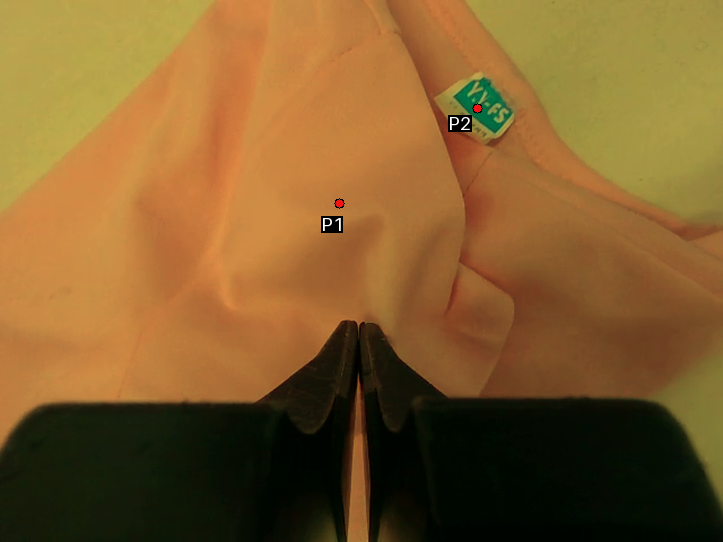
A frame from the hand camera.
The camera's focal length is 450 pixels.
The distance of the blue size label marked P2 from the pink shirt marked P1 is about 6.3 centimeters.
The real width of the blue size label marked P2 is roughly 2.1 centimeters.
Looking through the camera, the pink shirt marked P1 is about 15.5 centimeters away.
